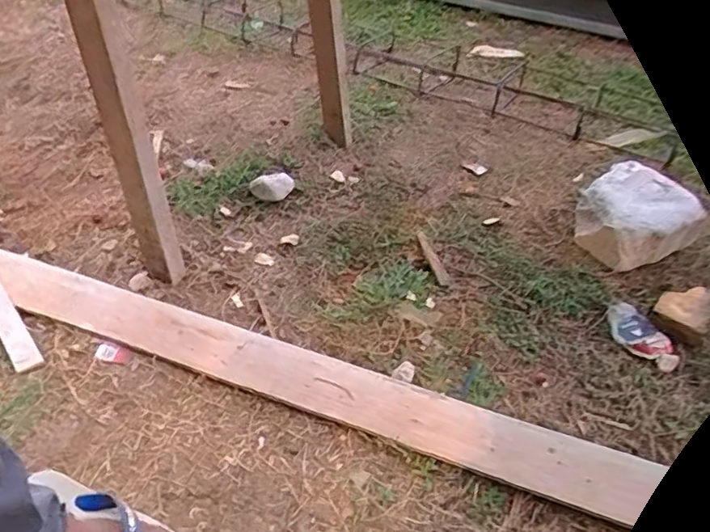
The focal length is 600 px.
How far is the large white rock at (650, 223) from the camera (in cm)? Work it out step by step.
Endpoints: (595, 178), (688, 246)
Physical size: about 20.7 cm
Size in the image = sqrt((688 - 595)^2 + (246 - 178)^2) = 115 px
Depth = focal length * physical size / size in the image = 600 * 20.7 / 115 = 108.0 cm
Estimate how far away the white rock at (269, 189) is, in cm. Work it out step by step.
Endpoints: (249, 191), (295, 183)
Physical size: about 9.3 cm
Size in the image = sqrt((295 - 249)^2 + (191 - 183)^2) = 47 px
Depth = focal length * physical size / size in the image = 600 * 9.3 / 47 = 118.7 cm
